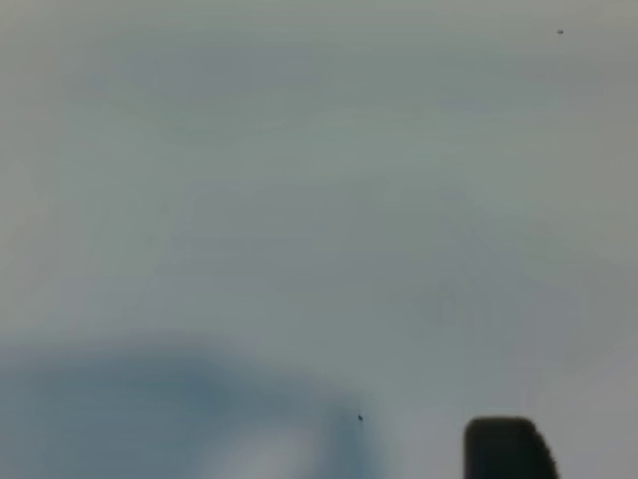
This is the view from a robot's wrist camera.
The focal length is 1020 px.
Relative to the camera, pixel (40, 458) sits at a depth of 317 mm.
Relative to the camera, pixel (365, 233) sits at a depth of 327 mm.
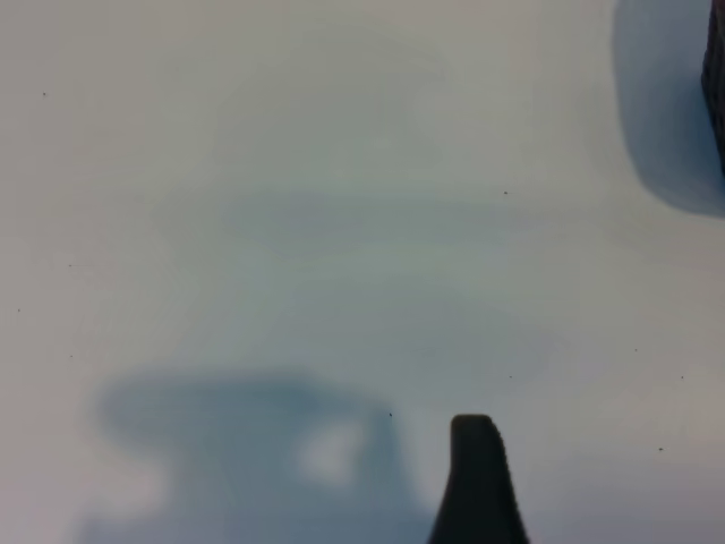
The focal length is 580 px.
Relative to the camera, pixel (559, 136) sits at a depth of 377 mm.
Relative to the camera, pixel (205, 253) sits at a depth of 344 mm.
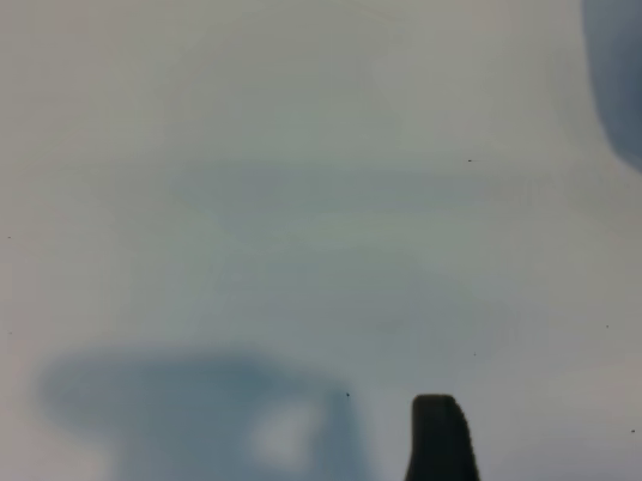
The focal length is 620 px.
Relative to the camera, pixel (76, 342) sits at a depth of 322 mm.
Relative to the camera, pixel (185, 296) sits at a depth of 328 mm.
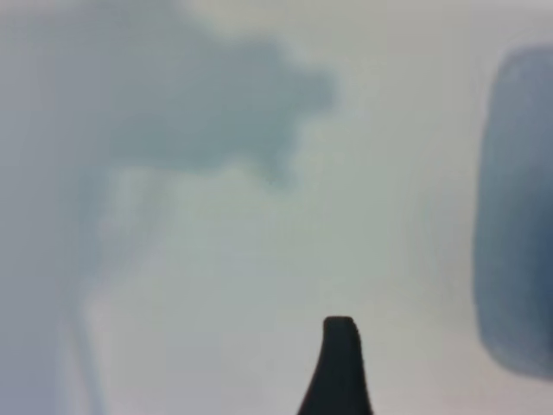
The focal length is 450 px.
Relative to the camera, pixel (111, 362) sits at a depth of 225 mm.
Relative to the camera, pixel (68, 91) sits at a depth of 225 mm.
